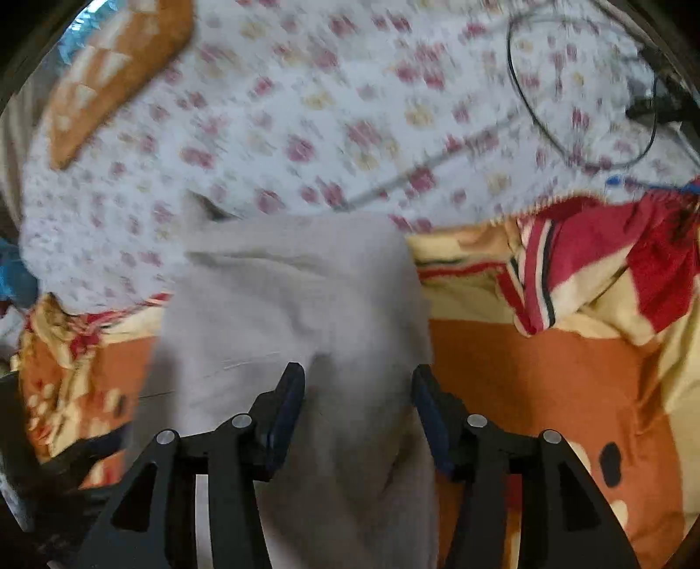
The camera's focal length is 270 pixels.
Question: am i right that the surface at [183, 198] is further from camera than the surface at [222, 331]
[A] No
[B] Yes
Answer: B

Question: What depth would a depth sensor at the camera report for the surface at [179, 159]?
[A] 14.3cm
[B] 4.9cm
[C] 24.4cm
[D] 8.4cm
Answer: C

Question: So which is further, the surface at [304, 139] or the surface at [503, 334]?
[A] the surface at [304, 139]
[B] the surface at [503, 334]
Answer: A

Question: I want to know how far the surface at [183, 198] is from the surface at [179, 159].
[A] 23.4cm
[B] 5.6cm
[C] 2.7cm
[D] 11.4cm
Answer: B

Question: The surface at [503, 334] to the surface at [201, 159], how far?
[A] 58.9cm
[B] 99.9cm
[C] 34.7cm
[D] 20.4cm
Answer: C

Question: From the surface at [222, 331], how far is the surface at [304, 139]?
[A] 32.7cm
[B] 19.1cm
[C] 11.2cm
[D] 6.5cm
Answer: B

